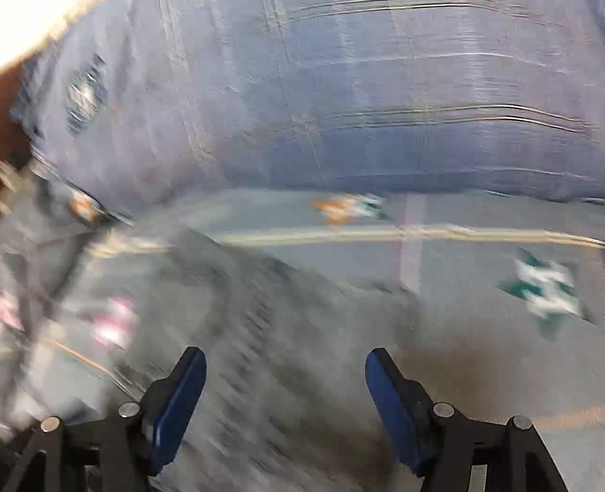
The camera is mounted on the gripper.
Figure out the depth difference between pixel 103,125 and the closer pixel 480,93
Report lengths in cm. Round it. 12 cm
From the camera's point of view, which is nearer: pixel 517,278 or pixel 269,203? Pixel 517,278
Distance of pixel 427,40 relative to pixel 269,203 in cm? Round it. 31 cm
So how far away from us is pixel 427,40 in this picture in cm? Round it. 27 cm
